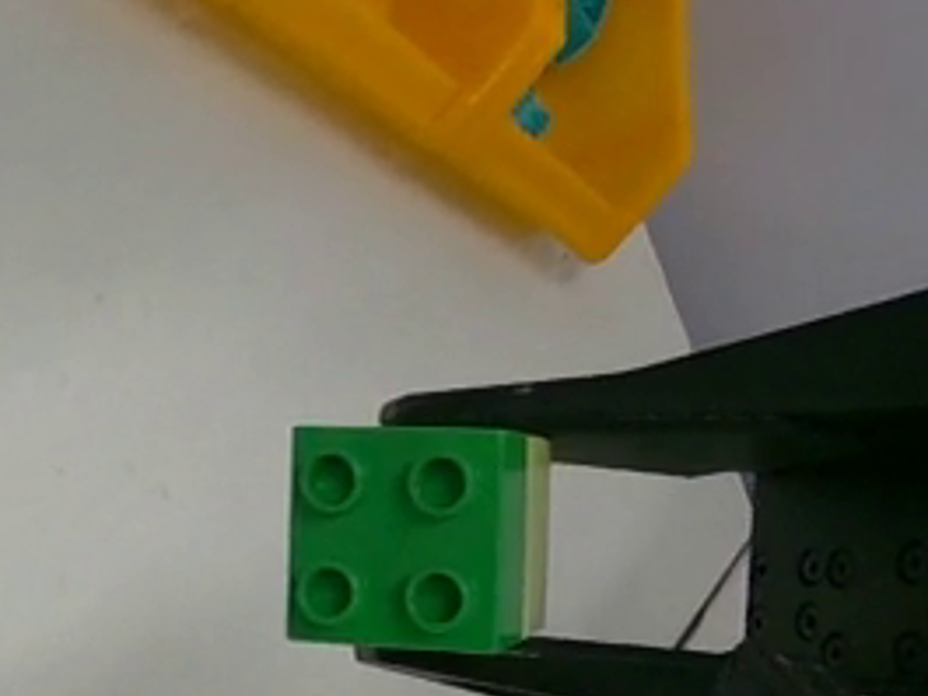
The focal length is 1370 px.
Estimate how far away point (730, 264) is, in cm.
79.5
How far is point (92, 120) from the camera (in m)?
0.459
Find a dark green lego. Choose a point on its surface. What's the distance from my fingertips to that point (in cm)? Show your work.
Where the fingertips would meet: at (332, 659), depth ≈ 14.9 cm
Dark green lego: at (414, 526), depth ≈ 18.9 cm
Forward = object depth - fingertip depth = 18.9 - 14.9 = 4.0 cm
Right of the fingertips ≈ 1.0 cm
Down from the fingertips ≈ -1.4 cm
Straight-line distance = √(forward² + right² + down²) = √(4.0² + 1.0² + (-1.4)²) = 4.4 cm
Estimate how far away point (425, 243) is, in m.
0.594
